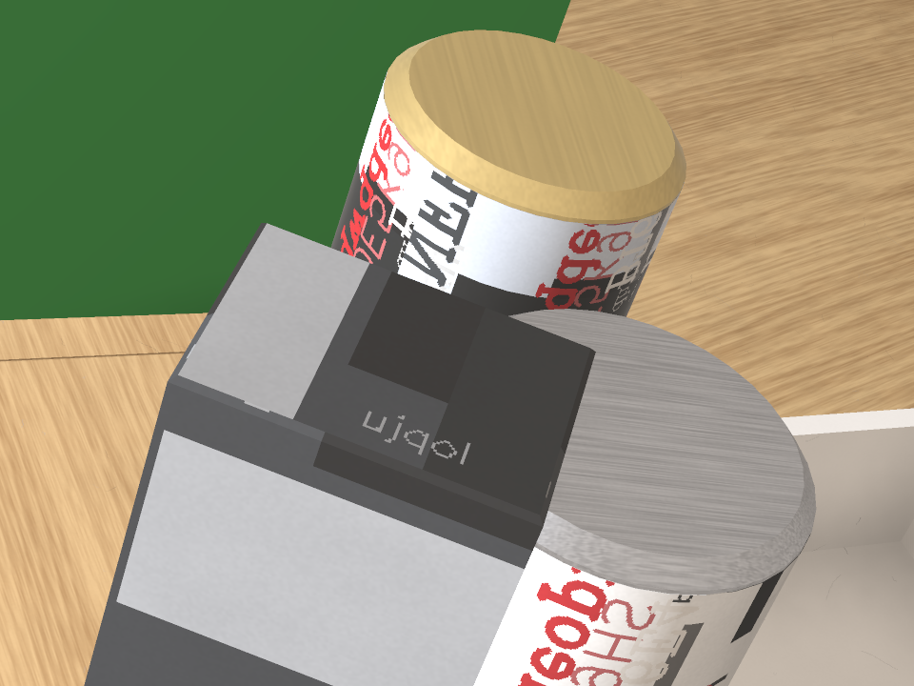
Operator: Tell me if point x=519, y=368 is beyond 7 inches from the camera. Return a boolean.
Robot: true
Operator: What depth would a depth sensor at the camera report for point x=587, y=331 in inches?
Robot: 15.7 inches
Operator: Point x=676, y=484 vs point x=757, y=679, which is nearer the lens?
Robot: point x=676, y=484
Operator: When you look at this picture and think about how far things are from the camera, which would you say is nearer, point x=138, y=652 or point x=743, y=284?
Robot: point x=138, y=652
Operator: depth from camera for point x=21, y=523
(in inches)
Robot: 18.5 inches
